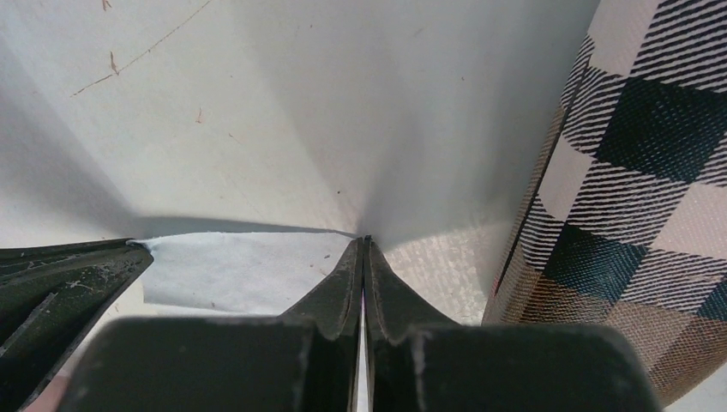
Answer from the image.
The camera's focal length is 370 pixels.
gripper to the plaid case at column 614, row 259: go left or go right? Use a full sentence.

Aligning the TCP with the plaid case requires a shift to the right.

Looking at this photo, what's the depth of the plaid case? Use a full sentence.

The plaid case lies at roughly 9 centimetres from the camera.

